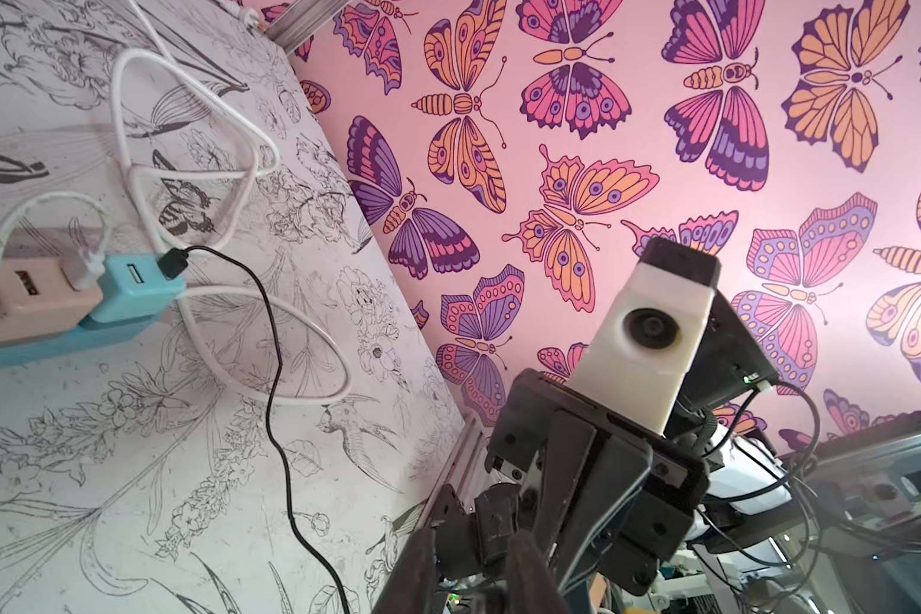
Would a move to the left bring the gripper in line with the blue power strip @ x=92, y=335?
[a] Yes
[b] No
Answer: [a] Yes
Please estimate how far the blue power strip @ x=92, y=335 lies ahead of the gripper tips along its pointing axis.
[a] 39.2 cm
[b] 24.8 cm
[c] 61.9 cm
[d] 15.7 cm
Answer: [d] 15.7 cm
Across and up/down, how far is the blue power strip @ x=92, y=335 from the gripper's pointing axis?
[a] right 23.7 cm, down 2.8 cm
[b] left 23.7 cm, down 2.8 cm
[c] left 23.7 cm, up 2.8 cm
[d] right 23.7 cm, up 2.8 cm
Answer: [b] left 23.7 cm, down 2.8 cm
